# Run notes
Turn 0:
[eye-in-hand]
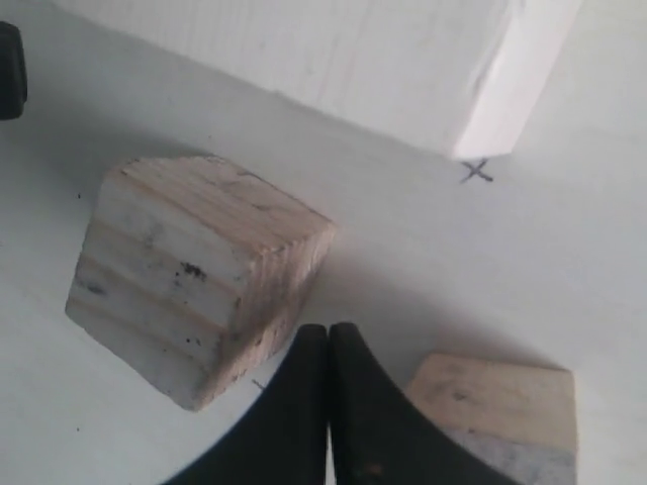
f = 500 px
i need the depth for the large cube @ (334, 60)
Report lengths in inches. It's 2.7in away.
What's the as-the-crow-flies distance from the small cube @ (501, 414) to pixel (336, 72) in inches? I'd say 3.5in.
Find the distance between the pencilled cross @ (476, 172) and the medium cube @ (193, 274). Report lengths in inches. Roughly 3.2in in a straight line.
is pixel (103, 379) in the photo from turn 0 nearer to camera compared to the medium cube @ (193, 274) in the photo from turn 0 No
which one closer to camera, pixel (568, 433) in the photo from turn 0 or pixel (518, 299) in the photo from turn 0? Pixel (568, 433) in the photo from turn 0 is in front.
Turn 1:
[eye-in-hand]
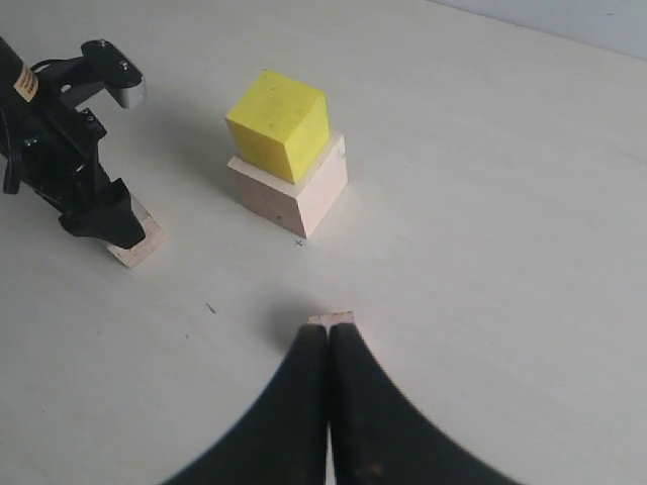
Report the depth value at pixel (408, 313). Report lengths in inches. Estimated at 18.0in.
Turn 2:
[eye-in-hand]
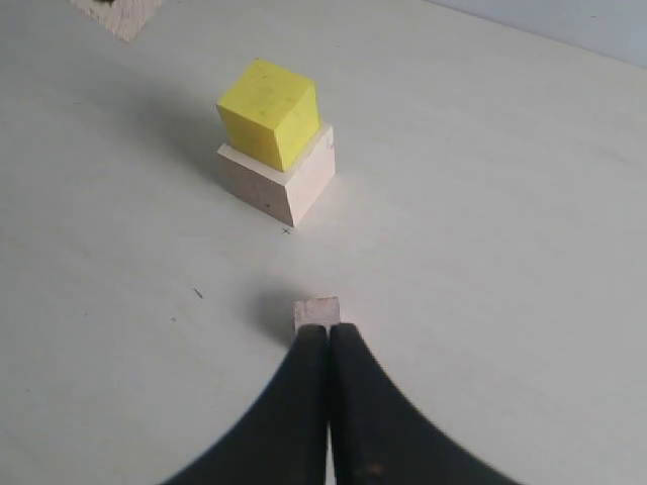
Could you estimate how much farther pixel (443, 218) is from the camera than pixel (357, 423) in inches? Just about 17.0in.
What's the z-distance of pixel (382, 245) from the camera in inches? Its depth is about 19.6in.
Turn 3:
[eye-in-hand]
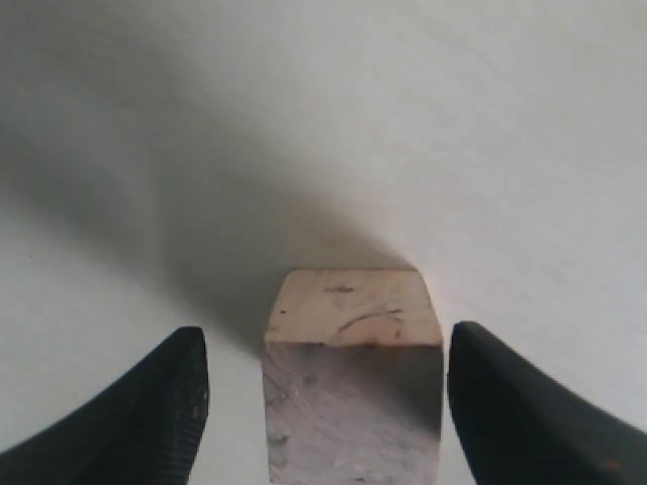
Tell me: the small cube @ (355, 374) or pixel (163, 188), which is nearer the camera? The small cube @ (355, 374) is nearer.
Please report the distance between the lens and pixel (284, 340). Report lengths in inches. Somewhere near 4.3in.
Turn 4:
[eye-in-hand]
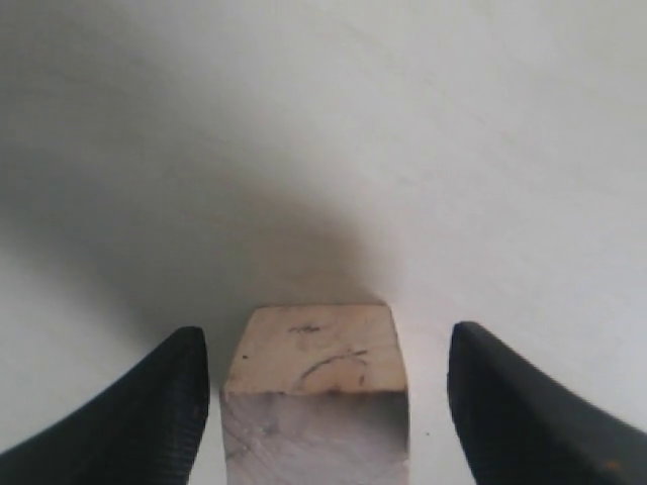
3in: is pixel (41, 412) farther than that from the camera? Yes
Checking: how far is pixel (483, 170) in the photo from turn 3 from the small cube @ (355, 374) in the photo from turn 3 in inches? Straight line: 2.5in.
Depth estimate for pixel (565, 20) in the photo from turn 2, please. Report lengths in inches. I'd say 23.5in.
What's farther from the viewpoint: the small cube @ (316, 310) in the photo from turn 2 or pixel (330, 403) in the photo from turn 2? That's the small cube @ (316, 310) in the photo from turn 2.
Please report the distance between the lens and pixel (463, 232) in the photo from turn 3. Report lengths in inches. Looks like 5.5in.
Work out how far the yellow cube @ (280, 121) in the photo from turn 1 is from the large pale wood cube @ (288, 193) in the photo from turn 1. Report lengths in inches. I get 2.7in.
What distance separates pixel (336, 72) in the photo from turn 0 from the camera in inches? The depth is 2.7in.
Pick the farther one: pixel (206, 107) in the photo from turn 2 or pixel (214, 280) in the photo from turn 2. Pixel (206, 107) in the photo from turn 2 is farther.
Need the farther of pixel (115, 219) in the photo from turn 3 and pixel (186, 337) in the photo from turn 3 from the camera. Pixel (115, 219) in the photo from turn 3 is more distant.
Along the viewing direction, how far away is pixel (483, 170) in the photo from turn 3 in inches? That's 5.3in.
